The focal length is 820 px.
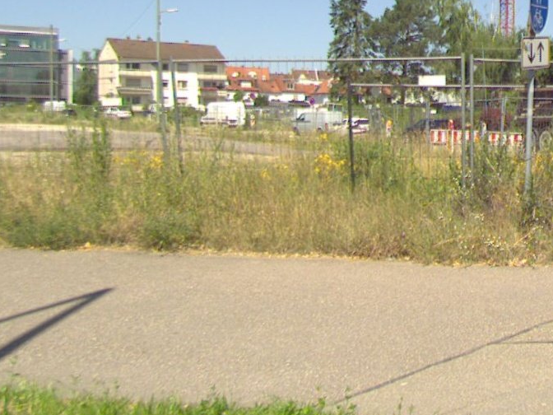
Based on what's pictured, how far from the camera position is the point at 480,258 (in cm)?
758

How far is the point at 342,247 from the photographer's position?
8121 millimetres

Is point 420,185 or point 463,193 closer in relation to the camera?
point 463,193

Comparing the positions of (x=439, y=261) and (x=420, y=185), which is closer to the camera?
(x=439, y=261)

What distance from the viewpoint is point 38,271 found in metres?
7.87

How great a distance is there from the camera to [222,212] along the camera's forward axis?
28.8 ft

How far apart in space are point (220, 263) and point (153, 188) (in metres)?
1.95

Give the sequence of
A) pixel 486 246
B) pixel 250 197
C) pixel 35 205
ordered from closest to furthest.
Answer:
1. pixel 486 246
2. pixel 250 197
3. pixel 35 205

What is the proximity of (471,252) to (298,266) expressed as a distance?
1.63 meters

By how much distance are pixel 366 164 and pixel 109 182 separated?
289 cm

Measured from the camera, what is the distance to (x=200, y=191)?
28.9 feet

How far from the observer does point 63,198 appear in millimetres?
9393

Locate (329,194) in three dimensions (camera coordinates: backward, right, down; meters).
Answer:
(-8.93, 0.59, -0.13)

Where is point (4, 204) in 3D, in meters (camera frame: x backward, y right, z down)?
(-9.46, -2.75, -0.06)

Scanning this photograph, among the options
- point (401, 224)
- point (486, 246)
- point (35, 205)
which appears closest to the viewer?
point (486, 246)

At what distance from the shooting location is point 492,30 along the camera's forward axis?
6883 centimetres

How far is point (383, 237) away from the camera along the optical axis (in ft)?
25.8

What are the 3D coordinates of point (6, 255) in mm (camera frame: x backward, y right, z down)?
(-8685, -2490, 417)

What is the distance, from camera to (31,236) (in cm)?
888

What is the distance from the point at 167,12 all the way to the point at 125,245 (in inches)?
1972

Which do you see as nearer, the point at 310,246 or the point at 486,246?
the point at 486,246

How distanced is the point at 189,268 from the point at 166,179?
5.90 feet

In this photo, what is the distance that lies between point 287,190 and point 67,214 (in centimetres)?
218
